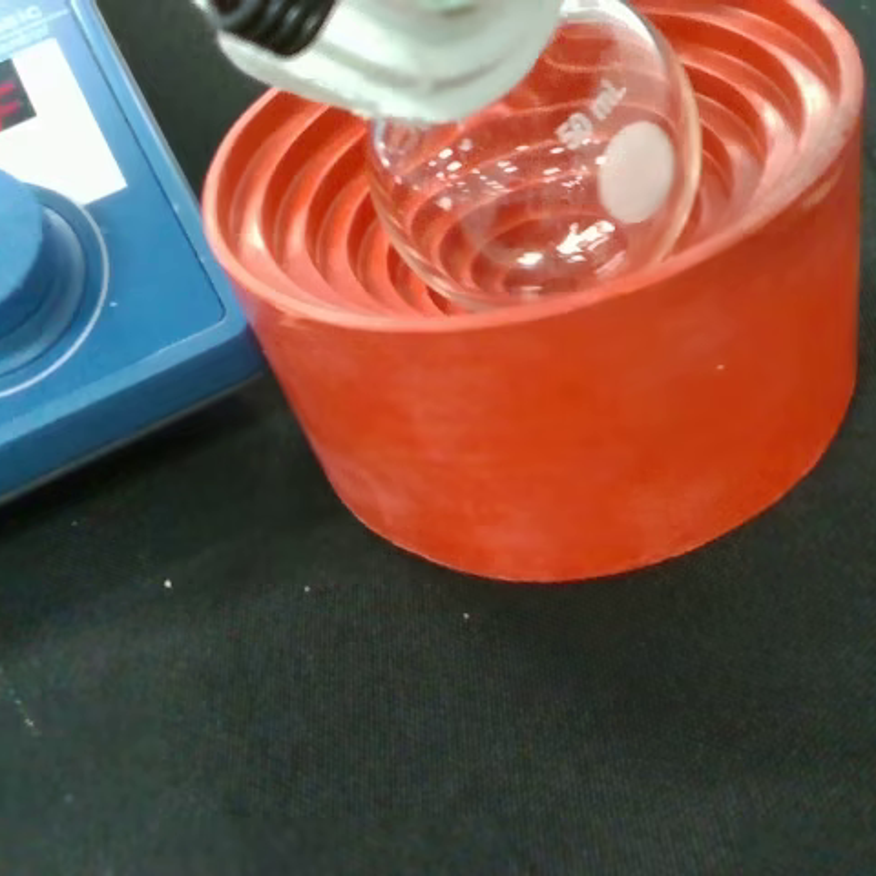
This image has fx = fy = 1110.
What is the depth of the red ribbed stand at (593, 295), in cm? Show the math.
Physical size: about 8.3 cm
Edge pixels: (277, 374), (858, 230)
Apparent size = sqrt((858 - 277)^2 + (374 - 230)^2) = 599 px
Distance = focal length * physical size / apparent size = 1110 * 8.3 / 599 = 15.4 cm
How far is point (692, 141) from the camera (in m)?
0.157
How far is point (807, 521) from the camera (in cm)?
16.1
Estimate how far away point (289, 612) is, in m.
0.169
